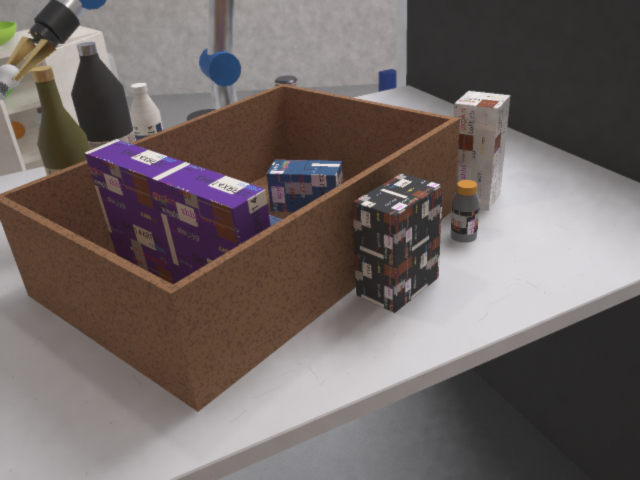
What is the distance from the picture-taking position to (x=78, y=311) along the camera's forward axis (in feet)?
2.742

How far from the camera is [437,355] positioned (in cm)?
77.9

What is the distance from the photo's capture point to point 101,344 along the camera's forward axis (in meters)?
0.833

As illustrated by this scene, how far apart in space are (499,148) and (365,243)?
37.1cm

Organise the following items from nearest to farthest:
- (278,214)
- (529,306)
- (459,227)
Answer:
(529,306) < (459,227) < (278,214)

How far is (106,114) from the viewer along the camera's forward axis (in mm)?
1048

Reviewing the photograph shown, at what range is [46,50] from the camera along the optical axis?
48.21 inches

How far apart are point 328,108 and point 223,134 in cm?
20.6

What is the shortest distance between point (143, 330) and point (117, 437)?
0.121 metres

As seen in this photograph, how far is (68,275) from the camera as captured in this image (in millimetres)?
802

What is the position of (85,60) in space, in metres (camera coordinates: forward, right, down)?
(1.024, -0.389, -0.298)

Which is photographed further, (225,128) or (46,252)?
(225,128)

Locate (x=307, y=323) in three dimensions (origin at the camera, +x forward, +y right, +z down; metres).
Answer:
(0.845, -0.017, 0.114)

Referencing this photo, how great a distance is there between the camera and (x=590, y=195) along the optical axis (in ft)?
3.674

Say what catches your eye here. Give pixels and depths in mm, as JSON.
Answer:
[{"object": "bottle", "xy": [465, 212], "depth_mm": 979}]

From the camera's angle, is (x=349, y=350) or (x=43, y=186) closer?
(x=349, y=350)

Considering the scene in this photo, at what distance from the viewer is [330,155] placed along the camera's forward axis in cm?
123.1

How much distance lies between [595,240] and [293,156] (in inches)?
24.17
